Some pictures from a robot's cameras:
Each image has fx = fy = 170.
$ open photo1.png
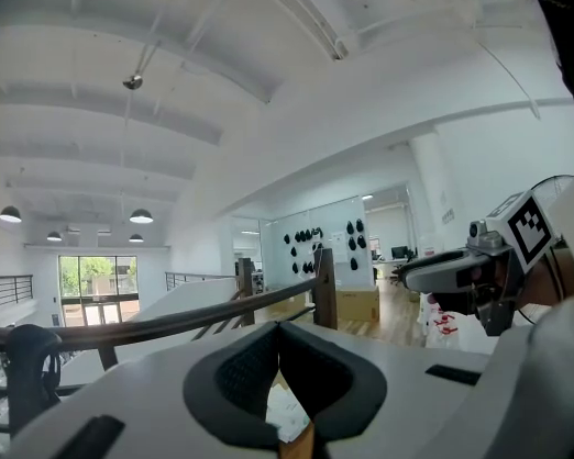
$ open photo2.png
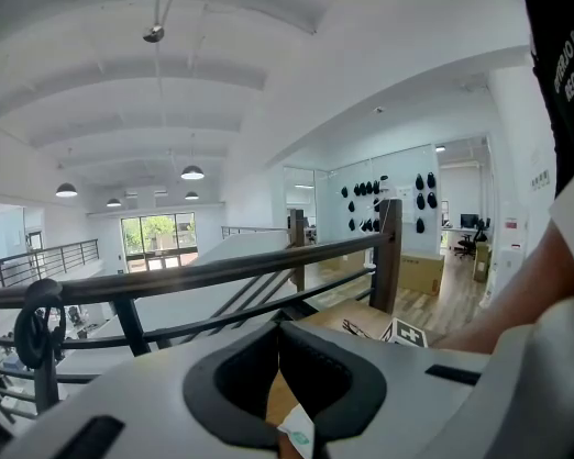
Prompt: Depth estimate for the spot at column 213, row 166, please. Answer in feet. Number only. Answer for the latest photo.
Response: 18

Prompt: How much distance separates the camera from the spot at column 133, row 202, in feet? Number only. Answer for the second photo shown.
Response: 14

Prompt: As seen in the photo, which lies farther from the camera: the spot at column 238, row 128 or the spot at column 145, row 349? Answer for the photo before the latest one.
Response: spot at column 238, row 128

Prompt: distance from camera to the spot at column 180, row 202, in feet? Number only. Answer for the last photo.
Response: 17

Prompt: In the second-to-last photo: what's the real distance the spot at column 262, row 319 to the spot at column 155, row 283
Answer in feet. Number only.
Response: 15

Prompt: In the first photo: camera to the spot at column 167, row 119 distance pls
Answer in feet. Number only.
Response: 7

